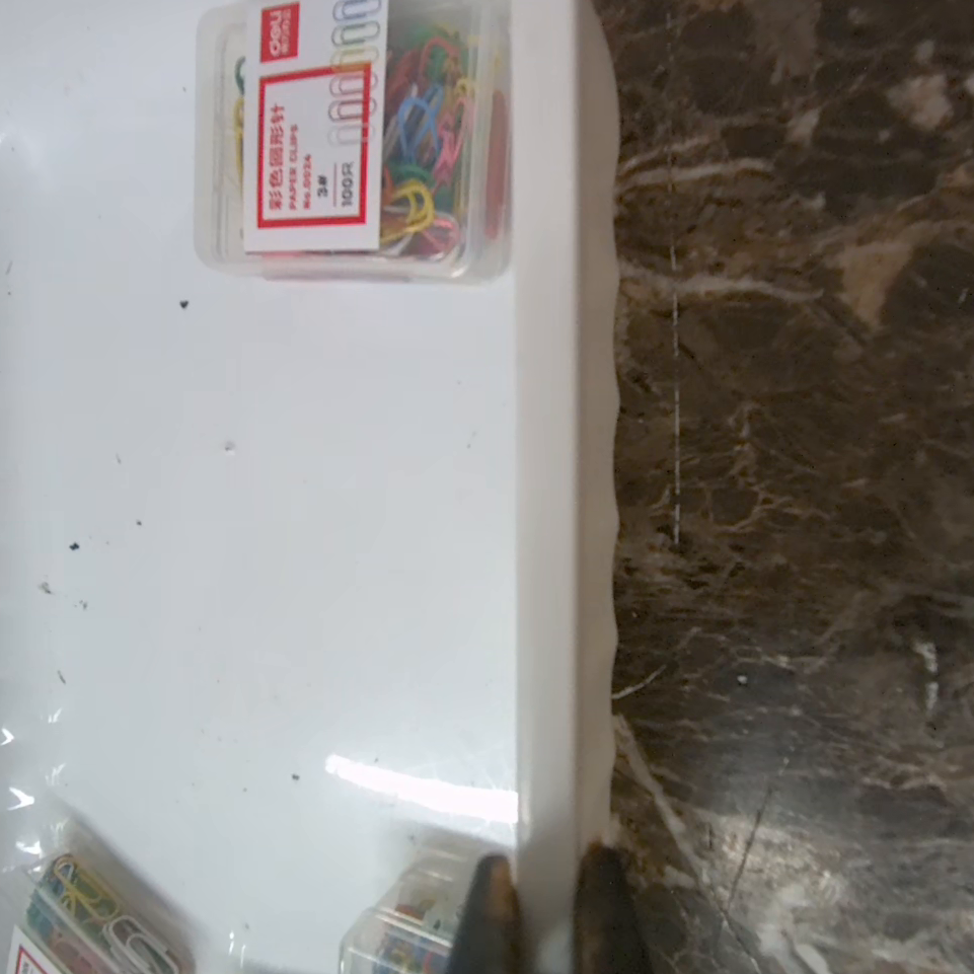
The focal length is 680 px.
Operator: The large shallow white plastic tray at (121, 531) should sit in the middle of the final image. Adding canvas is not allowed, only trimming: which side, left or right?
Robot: Right
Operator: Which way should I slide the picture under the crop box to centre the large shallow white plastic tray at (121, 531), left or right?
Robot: Right
